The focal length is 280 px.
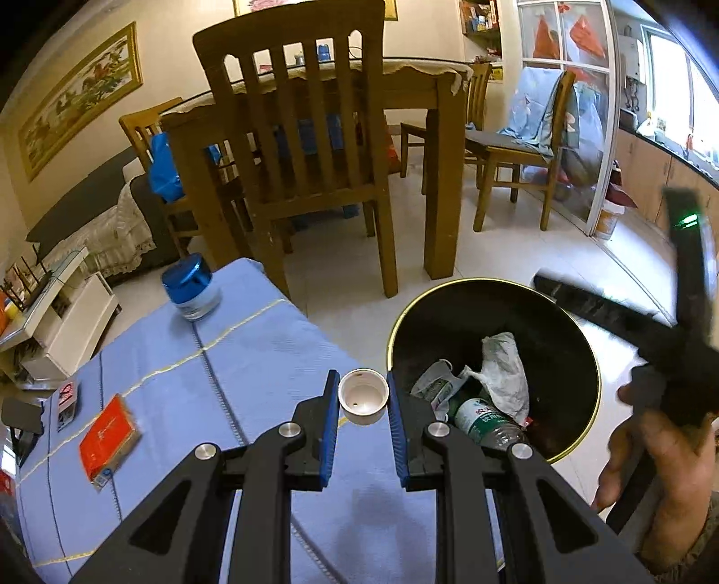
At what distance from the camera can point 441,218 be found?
0.82 m

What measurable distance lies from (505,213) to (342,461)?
1.58 m

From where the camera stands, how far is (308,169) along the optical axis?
2.063 feet

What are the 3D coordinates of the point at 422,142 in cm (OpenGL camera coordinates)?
(43.1, 118.2, -165.7)

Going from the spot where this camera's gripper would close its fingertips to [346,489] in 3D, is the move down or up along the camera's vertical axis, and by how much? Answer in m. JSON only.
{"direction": "down", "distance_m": 0.082}

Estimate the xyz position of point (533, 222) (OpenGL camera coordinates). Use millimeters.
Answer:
(961, 489, -1269)

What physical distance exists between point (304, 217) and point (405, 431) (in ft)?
4.85

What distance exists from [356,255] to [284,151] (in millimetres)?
612

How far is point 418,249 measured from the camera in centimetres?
115.1

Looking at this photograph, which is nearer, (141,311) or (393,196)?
(141,311)

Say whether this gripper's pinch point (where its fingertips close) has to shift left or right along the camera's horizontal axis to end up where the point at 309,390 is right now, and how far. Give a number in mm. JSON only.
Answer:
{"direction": "left", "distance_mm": 41}

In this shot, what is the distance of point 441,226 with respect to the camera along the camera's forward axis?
2.760 feet

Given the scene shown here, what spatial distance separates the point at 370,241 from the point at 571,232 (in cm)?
116.9

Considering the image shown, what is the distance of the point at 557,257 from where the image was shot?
3.412 ft

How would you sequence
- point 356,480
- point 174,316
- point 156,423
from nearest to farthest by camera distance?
point 356,480 → point 156,423 → point 174,316

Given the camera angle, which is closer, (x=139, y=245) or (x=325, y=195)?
(x=325, y=195)

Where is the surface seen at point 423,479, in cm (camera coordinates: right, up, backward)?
(1.7, -4.7, -6.5)

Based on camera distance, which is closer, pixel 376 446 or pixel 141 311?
pixel 376 446

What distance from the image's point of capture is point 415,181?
1791mm

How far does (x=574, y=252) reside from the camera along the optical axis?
1065mm

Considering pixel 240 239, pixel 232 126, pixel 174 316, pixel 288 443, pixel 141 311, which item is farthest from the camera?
pixel 141 311

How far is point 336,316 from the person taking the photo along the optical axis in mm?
918

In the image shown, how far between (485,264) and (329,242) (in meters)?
0.71

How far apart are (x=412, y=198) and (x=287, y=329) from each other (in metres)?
1.53

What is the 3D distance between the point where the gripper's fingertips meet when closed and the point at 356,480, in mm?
81

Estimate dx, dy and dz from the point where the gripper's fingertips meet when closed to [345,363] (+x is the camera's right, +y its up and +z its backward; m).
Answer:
(-0.013, -0.010, -0.099)

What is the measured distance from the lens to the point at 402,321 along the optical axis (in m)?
0.29
